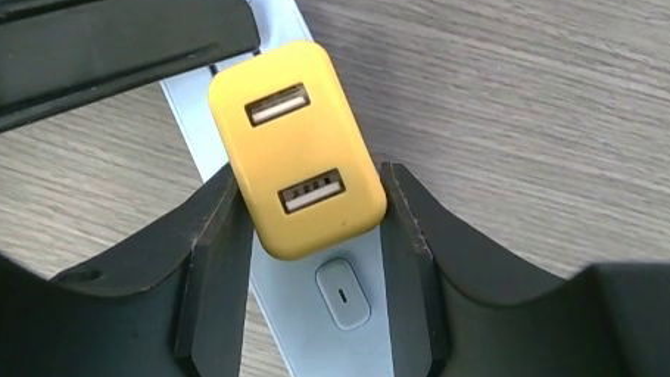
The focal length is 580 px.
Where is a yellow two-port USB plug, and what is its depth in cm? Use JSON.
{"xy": [299, 149], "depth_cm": 12.0}
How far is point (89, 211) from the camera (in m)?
0.193
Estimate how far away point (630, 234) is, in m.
0.181
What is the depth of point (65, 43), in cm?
13.2
